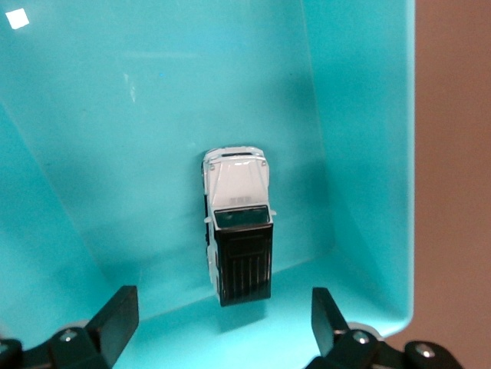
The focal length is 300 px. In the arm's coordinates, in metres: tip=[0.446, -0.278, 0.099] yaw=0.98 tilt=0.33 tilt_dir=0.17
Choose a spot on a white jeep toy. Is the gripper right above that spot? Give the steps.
White jeep toy: pixel (236, 231)
Where the gripper would land: (212, 239)
Gap right in the picture ≈ 0.017 m
Gap up in the picture ≈ 0.008 m
Picture right, in the arm's axes = (cos(yaw), sin(yaw)) = (cos(0.98), sin(0.98)) = (0.557, 0.830)
Picture up, in the arm's axes = (-sin(yaw), cos(yaw)) = (-0.830, 0.557)
Move = gap right × picture right + gap up × picture up = 0.017 × (0.557, 0.830) + 0.008 × (-0.830, 0.557) = (0.003, 0.019) m
Target = tip + move = (0.446, -0.278) + (0.003, 0.019) = (0.449, -0.259) m
Length of the move = √(0.003² + 0.019²) = 0.019 m
Lined up (within 0.02 m)? 0.019 < 0.02, so yes
